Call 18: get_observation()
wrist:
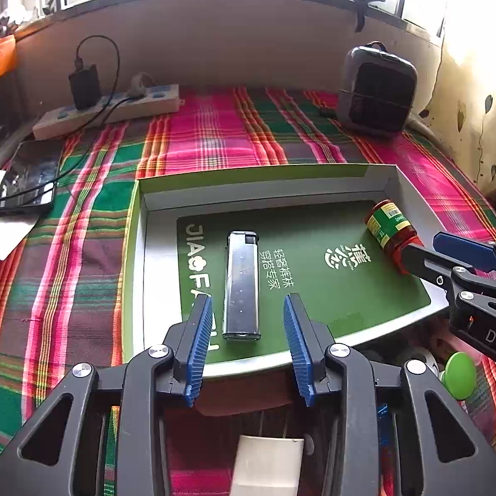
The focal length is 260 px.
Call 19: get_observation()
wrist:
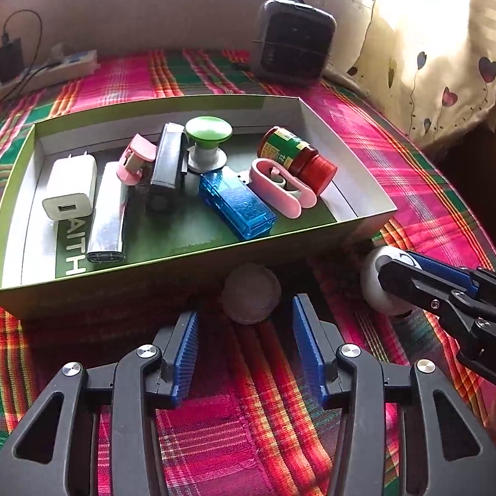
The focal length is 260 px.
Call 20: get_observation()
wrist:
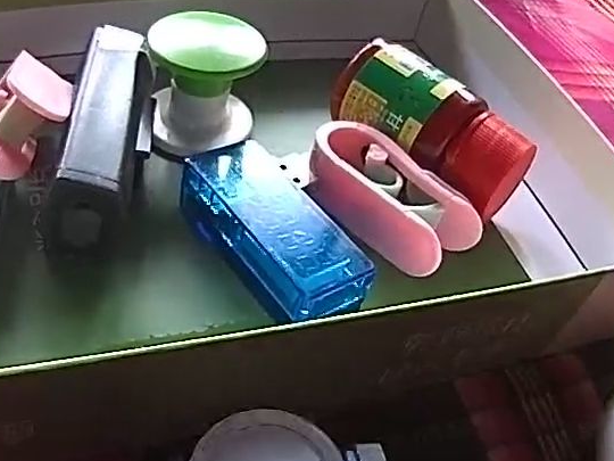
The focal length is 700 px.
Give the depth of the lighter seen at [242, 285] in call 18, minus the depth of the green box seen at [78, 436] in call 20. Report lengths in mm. 35 millimetres
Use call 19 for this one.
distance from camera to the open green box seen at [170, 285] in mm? 120 millimetres
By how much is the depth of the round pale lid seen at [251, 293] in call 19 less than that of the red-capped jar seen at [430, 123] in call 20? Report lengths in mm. 63 millimetres
